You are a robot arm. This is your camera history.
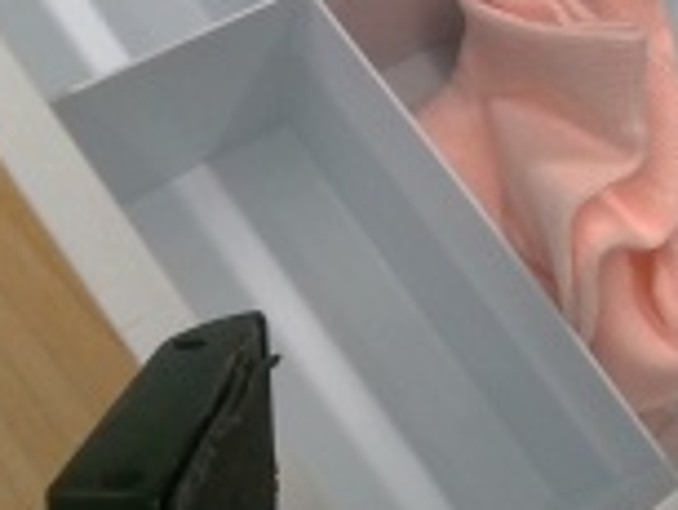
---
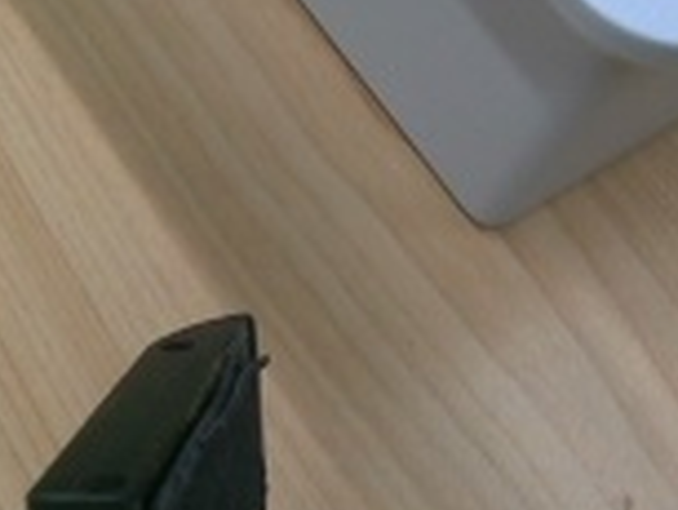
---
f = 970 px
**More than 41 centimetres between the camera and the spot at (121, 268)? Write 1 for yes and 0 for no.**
0

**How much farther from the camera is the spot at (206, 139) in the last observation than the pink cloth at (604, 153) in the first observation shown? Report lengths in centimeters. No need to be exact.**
3 centimetres

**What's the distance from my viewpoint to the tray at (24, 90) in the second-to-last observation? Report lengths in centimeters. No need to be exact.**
approximately 14 centimetres

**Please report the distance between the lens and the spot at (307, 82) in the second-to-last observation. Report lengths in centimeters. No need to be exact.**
approximately 21 centimetres

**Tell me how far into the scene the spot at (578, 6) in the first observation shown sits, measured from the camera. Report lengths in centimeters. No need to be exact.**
approximately 17 centimetres

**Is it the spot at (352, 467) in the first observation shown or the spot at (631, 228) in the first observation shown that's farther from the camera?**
the spot at (352, 467) in the first observation shown

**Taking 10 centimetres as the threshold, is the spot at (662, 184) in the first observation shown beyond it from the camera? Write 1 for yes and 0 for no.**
1

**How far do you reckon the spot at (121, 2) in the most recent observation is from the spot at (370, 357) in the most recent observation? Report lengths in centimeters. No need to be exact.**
approximately 9 centimetres

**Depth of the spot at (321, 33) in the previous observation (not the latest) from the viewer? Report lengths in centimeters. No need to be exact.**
approximately 20 centimetres

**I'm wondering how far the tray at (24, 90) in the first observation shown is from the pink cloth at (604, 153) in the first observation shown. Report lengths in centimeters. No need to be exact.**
approximately 10 centimetres

